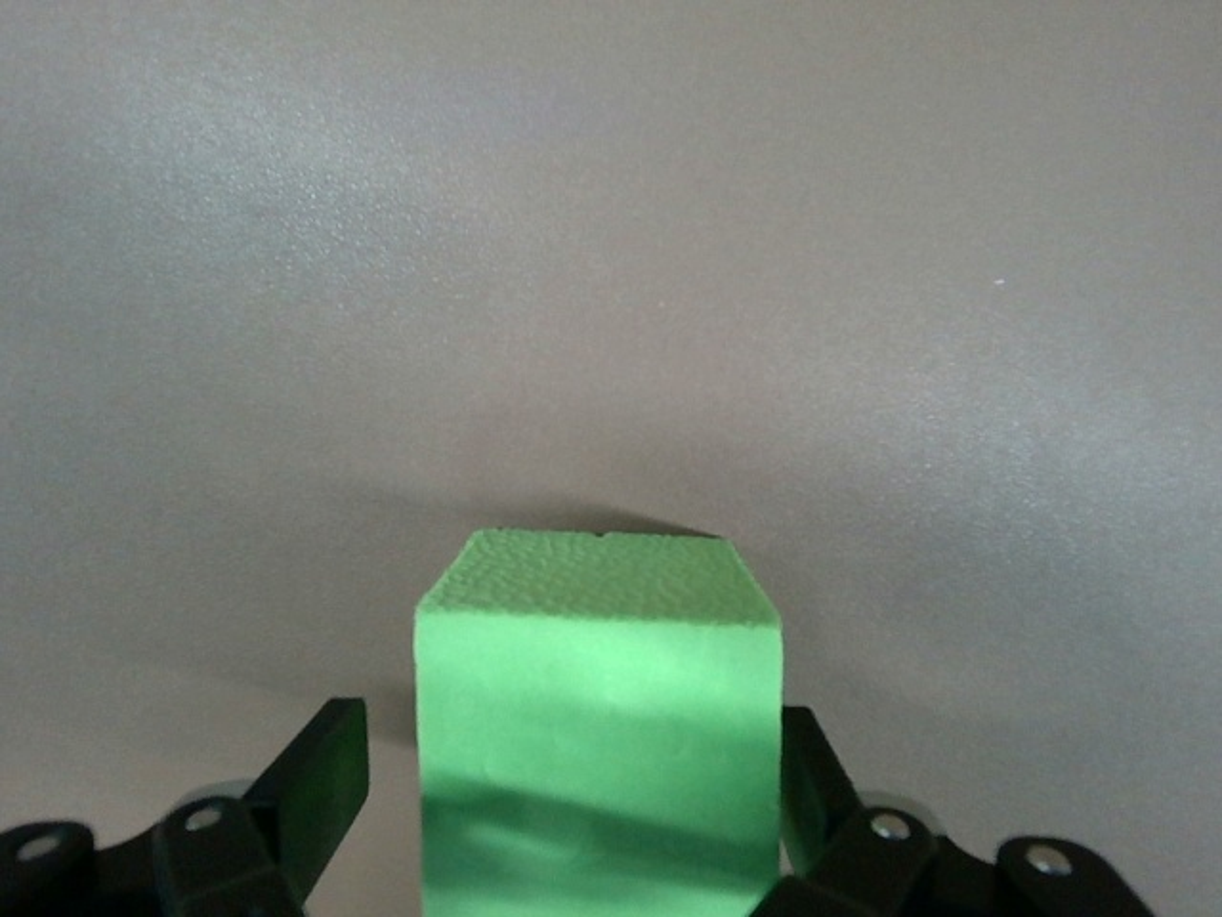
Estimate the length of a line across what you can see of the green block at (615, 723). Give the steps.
Actual span: about 5.8 cm
Edge pixels: (419, 723), (778, 723)
Span in pixels = 778 - 419 = 359 px
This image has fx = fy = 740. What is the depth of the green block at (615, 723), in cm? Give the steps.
Depth = focal length * actual span / span in pixels = 740 * 5.8 / 359 = 12.0 cm
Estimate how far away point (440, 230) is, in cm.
16.5
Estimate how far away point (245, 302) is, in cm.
16.8
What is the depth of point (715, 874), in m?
0.123
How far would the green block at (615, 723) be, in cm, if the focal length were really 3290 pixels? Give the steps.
Depth = focal length * actual span / span in pixels = 3290 * 5.8 / 359 = 53.2 cm
